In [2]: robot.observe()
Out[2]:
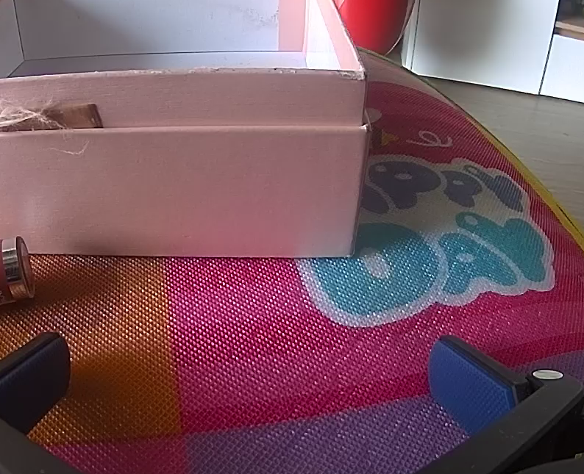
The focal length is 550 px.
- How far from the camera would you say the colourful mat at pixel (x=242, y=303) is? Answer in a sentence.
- The picture puts the colourful mat at pixel (x=242, y=303) at a depth of 17.1 cm.
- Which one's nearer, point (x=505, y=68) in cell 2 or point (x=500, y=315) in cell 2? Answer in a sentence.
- Of the two, point (x=505, y=68) in cell 2 and point (x=500, y=315) in cell 2, the one nearest the camera is point (x=500, y=315) in cell 2.
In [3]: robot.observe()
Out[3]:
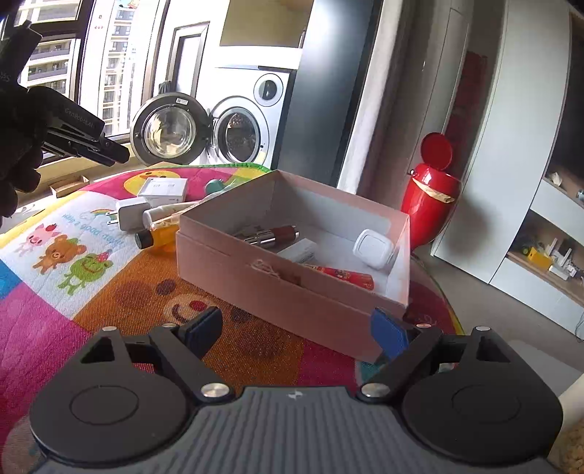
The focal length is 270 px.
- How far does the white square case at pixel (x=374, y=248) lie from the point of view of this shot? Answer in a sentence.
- The distance between the lens and the white square case at pixel (x=374, y=248) is 31.2 cm.
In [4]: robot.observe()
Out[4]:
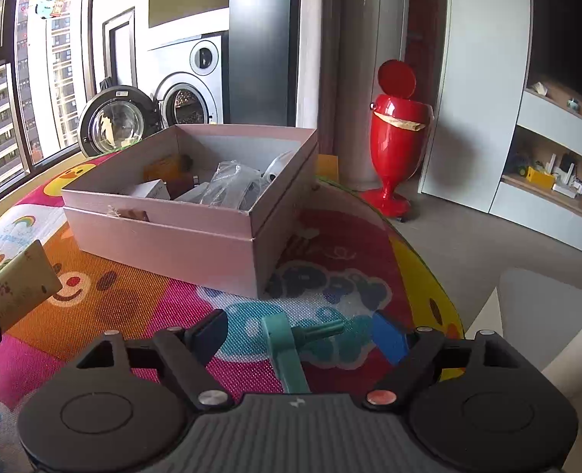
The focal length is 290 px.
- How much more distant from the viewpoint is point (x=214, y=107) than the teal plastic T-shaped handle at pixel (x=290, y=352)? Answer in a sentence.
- The additional distance from the camera to point (x=214, y=107), beyond the teal plastic T-shaped handle at pixel (x=290, y=352), is 114.3 cm.
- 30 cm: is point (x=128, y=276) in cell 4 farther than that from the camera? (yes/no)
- no
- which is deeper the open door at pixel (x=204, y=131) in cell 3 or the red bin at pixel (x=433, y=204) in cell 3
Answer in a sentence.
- Between the open door at pixel (x=204, y=131) in cell 3 and the red bin at pixel (x=433, y=204) in cell 3, the one lying at greater depth is the open door.
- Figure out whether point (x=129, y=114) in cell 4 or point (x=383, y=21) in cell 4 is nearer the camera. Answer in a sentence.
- Depth-wise, of point (x=383, y=21) in cell 4 and point (x=129, y=114) in cell 4, the nearer is point (x=383, y=21) in cell 4.
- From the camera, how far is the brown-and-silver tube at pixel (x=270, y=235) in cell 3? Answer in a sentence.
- The camera is separated from the brown-and-silver tube at pixel (x=270, y=235) in cell 3 by 31.9 cm.
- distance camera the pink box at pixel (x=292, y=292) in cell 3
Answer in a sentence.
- The distance from the camera to the pink box at pixel (x=292, y=292) in cell 3 is 19.5 cm.
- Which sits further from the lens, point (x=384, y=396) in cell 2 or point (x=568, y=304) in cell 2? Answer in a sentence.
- Of point (x=568, y=304) in cell 2 and point (x=384, y=396) in cell 2, the more remote from the camera is point (x=568, y=304) in cell 2.
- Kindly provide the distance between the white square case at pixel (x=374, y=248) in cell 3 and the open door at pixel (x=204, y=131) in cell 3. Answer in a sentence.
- The segment joining the white square case at pixel (x=374, y=248) in cell 3 and the open door at pixel (x=204, y=131) in cell 3 has a length of 152.2 cm.
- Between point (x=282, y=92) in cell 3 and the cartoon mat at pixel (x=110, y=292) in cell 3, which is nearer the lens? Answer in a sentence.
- In the depth comparison of the cartoon mat at pixel (x=110, y=292) in cell 3 and point (x=282, y=92) in cell 3, the closer one is the cartoon mat at pixel (x=110, y=292) in cell 3.
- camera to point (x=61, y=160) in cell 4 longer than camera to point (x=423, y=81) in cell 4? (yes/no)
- yes
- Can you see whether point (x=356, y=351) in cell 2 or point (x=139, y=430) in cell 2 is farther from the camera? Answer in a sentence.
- Comparing point (x=139, y=430) in cell 2 and point (x=356, y=351) in cell 2, the more distant object is point (x=356, y=351) in cell 2.
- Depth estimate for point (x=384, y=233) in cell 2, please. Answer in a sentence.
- The distance from the camera to point (x=384, y=233) in cell 2 is 20.0 cm.
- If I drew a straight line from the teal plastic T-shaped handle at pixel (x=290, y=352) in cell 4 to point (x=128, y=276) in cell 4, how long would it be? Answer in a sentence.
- Between the teal plastic T-shaped handle at pixel (x=290, y=352) in cell 4 and point (x=128, y=276) in cell 4, the distance is 15.6 cm.
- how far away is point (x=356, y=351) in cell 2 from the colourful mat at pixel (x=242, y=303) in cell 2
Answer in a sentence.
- In the real scene, the colourful mat at pixel (x=242, y=303) in cell 2 and point (x=356, y=351) in cell 2 are separated by 3.9 cm, point to point.
